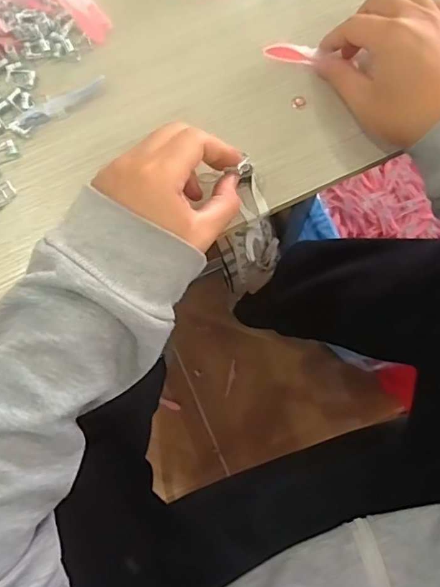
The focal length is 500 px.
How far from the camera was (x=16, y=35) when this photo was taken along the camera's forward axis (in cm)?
42.2

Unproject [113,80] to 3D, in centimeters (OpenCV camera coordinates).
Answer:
(-9.0, -18.3, 41.7)

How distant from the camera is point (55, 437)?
0.302 meters

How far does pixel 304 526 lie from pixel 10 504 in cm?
44.4

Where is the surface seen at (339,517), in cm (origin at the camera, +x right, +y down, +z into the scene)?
(15.3, 28.2, 64.3)

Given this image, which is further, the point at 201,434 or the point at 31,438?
the point at 201,434

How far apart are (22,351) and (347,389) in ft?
3.052

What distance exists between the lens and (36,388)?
295 mm

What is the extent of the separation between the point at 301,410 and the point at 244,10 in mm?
872

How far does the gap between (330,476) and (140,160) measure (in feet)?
1.706

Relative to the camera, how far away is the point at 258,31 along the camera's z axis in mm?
422

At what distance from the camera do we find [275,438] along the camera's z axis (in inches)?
43.84

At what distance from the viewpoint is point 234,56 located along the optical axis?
41.2 cm

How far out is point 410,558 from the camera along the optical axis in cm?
37.7

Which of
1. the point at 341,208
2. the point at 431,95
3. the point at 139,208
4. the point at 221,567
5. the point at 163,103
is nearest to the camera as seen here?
the point at 139,208

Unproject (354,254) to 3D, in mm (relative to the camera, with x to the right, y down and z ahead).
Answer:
(176, -52, 634)

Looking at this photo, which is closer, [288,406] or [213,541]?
[213,541]

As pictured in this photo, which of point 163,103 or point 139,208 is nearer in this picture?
point 139,208

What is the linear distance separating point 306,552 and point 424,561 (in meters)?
0.087

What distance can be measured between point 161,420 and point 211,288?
30.9 cm

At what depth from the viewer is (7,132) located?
0.413 meters

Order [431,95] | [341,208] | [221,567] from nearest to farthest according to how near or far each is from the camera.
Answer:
[431,95] → [221,567] → [341,208]

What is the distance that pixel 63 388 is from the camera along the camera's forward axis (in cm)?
30.1
